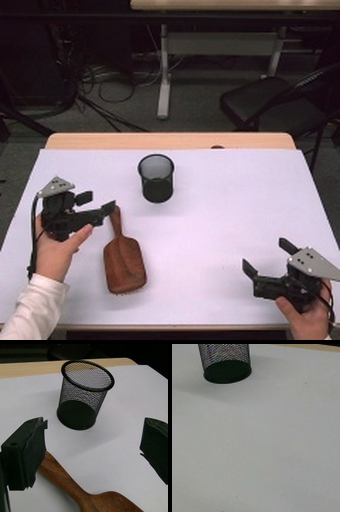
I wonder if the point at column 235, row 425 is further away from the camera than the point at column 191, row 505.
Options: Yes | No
Yes
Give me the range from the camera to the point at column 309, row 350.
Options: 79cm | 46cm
46cm
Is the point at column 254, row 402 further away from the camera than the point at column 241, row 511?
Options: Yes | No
Yes
